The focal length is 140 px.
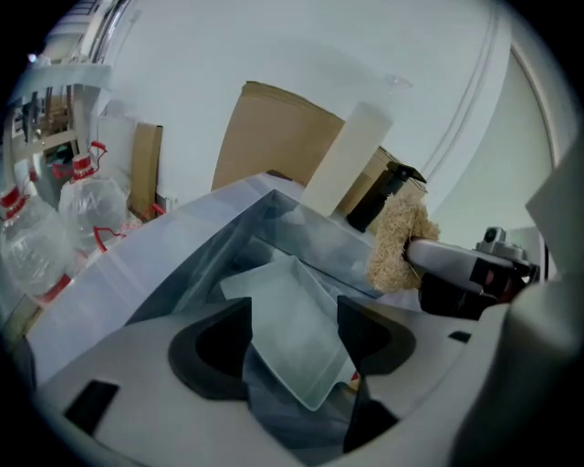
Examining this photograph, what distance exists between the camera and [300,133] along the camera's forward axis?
31.3cm

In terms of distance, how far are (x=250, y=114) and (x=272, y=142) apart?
108mm

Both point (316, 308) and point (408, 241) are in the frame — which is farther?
point (316, 308)

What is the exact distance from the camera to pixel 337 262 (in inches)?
12.54

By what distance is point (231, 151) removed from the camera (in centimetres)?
37.0

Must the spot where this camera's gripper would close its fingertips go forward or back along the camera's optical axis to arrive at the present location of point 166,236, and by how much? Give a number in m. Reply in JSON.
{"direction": "back", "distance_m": 0.025}

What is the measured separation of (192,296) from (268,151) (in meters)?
0.377

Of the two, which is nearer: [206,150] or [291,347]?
[291,347]

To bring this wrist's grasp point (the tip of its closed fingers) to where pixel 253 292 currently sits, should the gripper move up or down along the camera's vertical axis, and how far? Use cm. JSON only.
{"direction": "down", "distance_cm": 4.7}

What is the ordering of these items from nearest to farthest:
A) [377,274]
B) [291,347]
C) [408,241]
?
1. [408,241]
2. [377,274]
3. [291,347]

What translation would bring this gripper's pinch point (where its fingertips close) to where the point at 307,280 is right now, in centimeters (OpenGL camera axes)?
(2.0, -4.4, -15.6)

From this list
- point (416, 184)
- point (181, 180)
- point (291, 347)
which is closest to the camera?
point (291, 347)

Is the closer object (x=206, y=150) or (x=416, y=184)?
(x=416, y=184)

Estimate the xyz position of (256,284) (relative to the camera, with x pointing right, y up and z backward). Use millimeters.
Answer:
(-63, -88, -220)

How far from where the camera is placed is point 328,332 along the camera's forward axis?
0.215 m

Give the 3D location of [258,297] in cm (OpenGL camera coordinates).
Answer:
(-5.9, -11.0, -21.3)

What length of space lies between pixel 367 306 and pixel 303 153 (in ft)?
1.215

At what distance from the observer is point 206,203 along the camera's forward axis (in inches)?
5.31

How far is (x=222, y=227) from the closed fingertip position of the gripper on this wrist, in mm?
96

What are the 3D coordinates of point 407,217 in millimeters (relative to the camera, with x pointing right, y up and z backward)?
(90, 12, -91)

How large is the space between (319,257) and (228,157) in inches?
15.96

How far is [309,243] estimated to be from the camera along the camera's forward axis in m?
0.307

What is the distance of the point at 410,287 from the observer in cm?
10.6

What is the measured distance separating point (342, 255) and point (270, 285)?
0.571 ft

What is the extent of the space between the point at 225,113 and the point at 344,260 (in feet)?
1.788

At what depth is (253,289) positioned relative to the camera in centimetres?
21.4

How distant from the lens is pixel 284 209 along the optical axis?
275 mm
